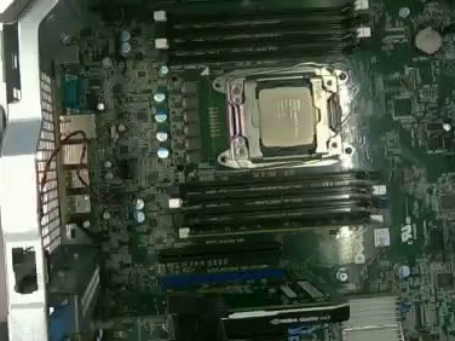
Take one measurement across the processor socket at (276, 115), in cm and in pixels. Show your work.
Actual size ≈ 8.5 cm
Edge pixels: (228, 118), (341, 113)
Size in pixels = sqrt((341 - 228)^2 + (118 - 113)^2) = 113 px
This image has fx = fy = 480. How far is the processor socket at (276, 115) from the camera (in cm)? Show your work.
Distance from the camera = focal length * actual size / size in pixels = 480 * 8.5 / 113 = 36.1 cm
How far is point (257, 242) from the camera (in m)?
0.35
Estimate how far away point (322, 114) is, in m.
0.35
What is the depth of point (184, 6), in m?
0.36
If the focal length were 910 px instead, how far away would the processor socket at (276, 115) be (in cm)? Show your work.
Distance from the camera = focal length * actual size / size in pixels = 910 * 8.5 / 113 = 68.5 cm
